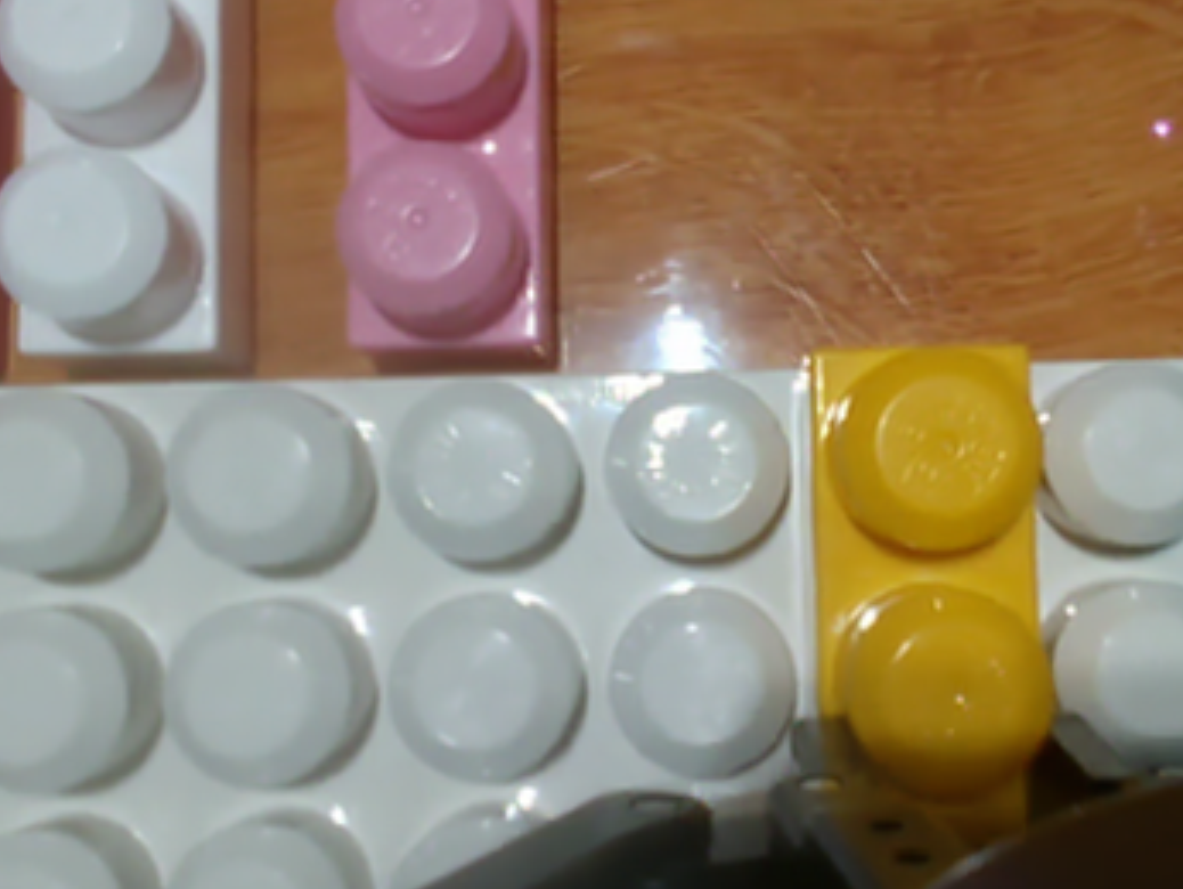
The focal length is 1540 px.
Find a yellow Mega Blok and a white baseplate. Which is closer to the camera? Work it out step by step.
Yellow Mega Blok: pixel (935, 682), depth ≈ 18.2 cm
White baseplate: pixel (603, 576), depth ≈ 23.2 cm
Depths: 18.2 < 23.2
Answer: yellow Mega Blok
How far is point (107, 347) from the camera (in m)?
0.242
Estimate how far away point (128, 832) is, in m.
0.234
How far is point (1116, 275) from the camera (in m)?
0.261
